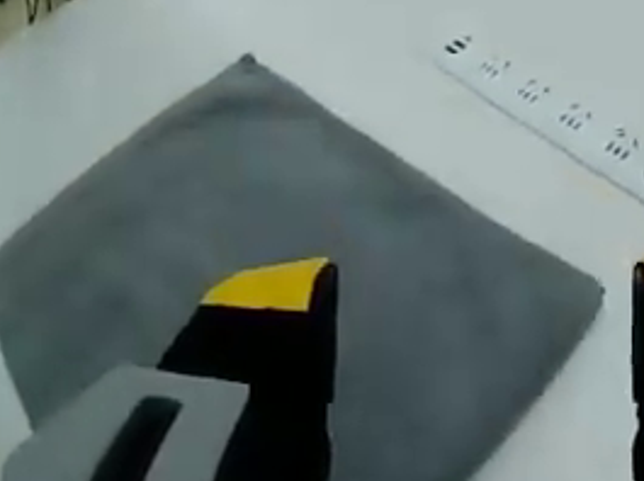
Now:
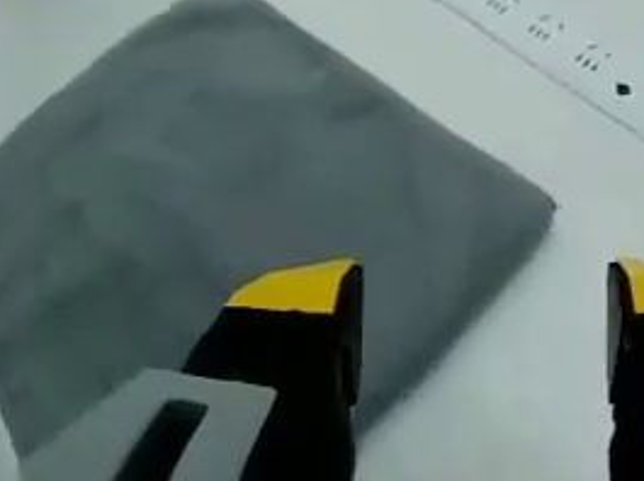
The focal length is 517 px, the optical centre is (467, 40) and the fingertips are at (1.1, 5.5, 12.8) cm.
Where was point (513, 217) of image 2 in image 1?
[562, 307]
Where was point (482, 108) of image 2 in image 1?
[524, 199]
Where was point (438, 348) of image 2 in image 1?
[489, 446]
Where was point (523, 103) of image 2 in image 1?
[562, 193]
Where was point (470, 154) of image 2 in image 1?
[517, 246]
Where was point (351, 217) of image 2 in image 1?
[403, 313]
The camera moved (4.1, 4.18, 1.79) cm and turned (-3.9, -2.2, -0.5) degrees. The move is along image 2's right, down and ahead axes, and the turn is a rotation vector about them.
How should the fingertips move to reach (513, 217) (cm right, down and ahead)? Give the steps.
Same point in image 1: (562, 307)
Lens distortion: too large to triangulate
Depth by eye: about 26.1 cm
Right of the camera: about 2.4 cm
Down from the camera: about 9.4 cm
From the fingertips = (right, down, depth) - fingertips = (2.4, 9.4, 26.1) - (1.1, 5.5, 12.8) = (1.3, 3.9, 13.3) cm
Would the fingertips close on that exact spot? no
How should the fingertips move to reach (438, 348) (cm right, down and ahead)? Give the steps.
Same point in image 1: (489, 446)
Lens distortion: too large to triangulate
Depth by eye: about 21.2 cm
Right of the camera: about -1.4 cm
Down from the camera: about 14.6 cm
From the fingertips = (right, down, depth) - fingertips = (-1.4, 14.6, 21.2) - (1.1, 5.5, 12.8) = (-2.5, 9.1, 8.4) cm
Would the fingertips close on that exact spot? no
